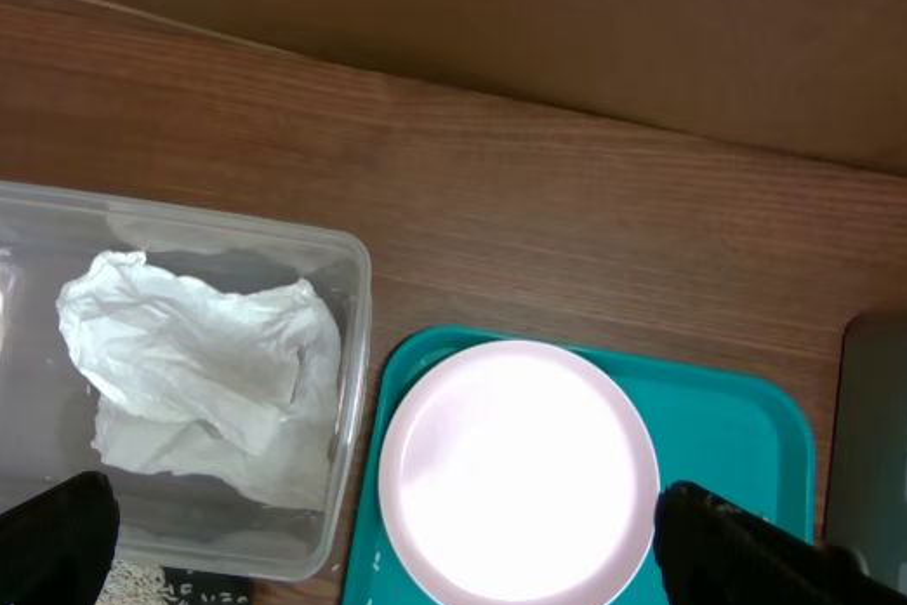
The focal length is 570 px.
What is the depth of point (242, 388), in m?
0.343
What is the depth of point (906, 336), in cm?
37.4
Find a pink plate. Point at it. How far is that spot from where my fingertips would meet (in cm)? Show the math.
Where the fingertips would meet: at (383, 504), depth ≈ 9.5 cm
Pink plate: at (520, 461), depth ≈ 39.4 cm
Ahead = object depth - fingertip depth = 39.4 - 9.5 = 29.9 cm
Right of the fingertips ≈ 9.3 cm
Down from the fingertips ≈ 7.6 cm
Distance = √(ahead² + right² + down²) = √(29.9² + 9.3² + 7.6²) = 32.2 cm
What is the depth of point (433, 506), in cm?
38.7
